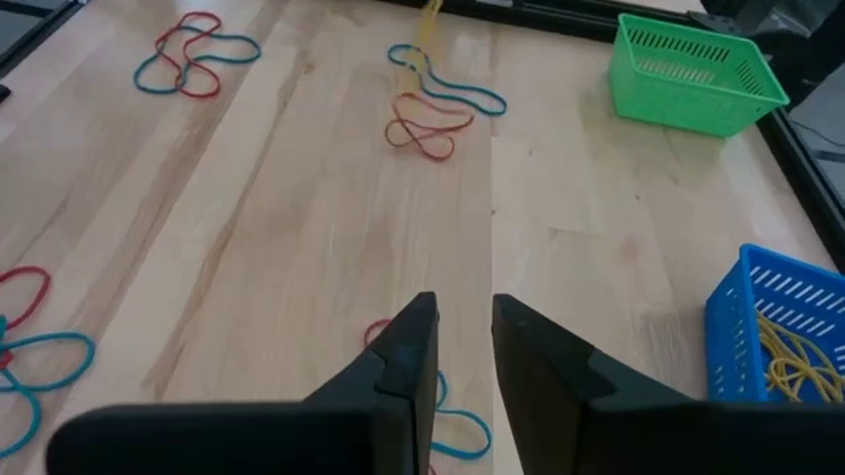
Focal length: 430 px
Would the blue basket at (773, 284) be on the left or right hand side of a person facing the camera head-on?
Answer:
left
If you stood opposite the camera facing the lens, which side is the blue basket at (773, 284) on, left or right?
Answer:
left
